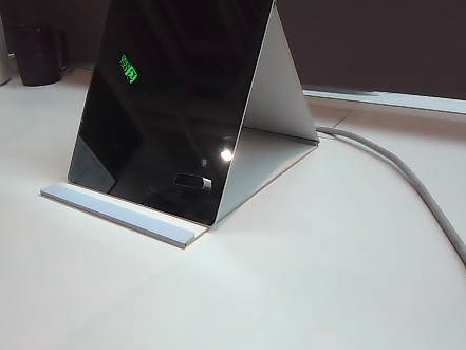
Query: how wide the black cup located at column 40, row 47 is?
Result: 9.2 cm
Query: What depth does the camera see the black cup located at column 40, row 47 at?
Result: 88.6 cm
